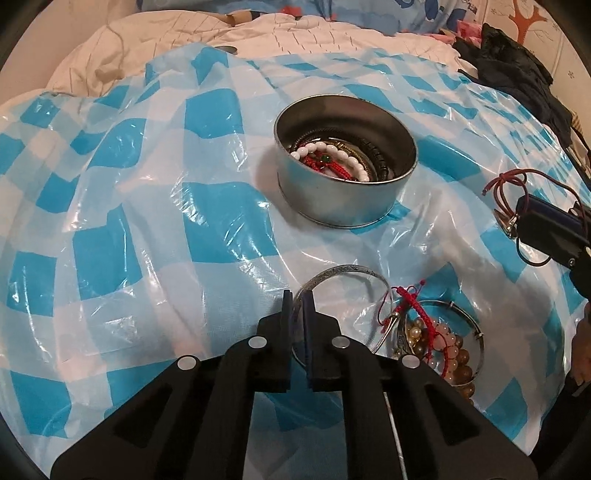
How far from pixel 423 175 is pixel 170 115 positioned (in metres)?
0.233

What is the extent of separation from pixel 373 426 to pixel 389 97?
0.304m

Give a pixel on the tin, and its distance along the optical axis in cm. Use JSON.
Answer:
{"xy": [345, 207], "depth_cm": 13.5}

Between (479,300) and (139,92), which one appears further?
(139,92)

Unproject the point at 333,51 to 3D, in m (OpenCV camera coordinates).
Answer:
(0.103, -0.489, 0.432)

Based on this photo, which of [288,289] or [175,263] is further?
[288,289]

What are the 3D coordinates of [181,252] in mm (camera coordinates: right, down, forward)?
(-59, 6, 111)

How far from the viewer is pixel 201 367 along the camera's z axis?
0.065 meters

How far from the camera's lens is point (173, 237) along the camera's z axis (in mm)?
113

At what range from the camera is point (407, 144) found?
140mm

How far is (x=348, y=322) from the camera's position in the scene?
12.1 centimetres

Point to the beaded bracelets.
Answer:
(449,351)

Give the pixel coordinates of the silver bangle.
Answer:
(345, 269)

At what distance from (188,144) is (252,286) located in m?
0.117

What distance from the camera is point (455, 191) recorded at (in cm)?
16.3

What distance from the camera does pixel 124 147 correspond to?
0.149m

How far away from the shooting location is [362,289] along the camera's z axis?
0.433 ft

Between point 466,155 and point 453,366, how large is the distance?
0.185m

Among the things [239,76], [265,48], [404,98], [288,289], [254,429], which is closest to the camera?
[254,429]

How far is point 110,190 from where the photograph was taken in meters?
0.130
